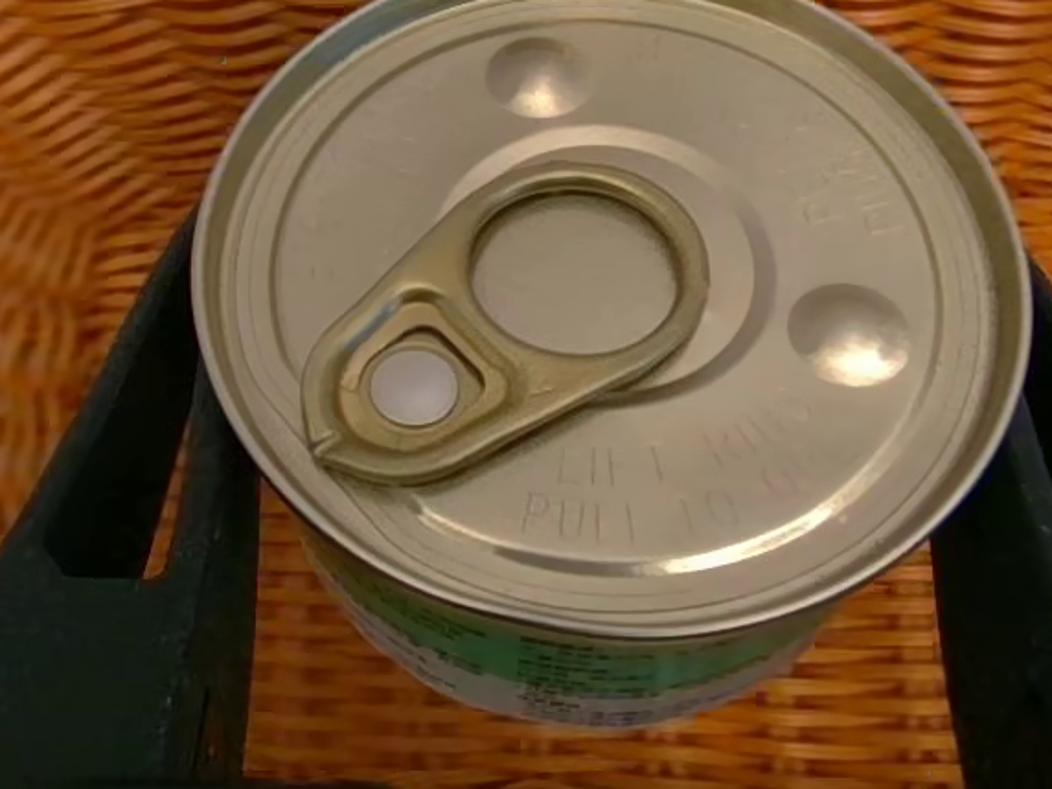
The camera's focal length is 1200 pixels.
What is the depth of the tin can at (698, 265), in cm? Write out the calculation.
True size ≈ 6.3 cm
Edges: (289, 503), (954, 117)
Apparent size = √((954 − 289)² + (503 − 117)²) = 769 px
Distance = focal length × true size / apparent size = 1200 × 6.3 / 769 = 9.8 cm
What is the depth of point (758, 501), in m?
0.086
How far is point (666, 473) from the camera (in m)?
0.087
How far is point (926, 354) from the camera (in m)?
0.091
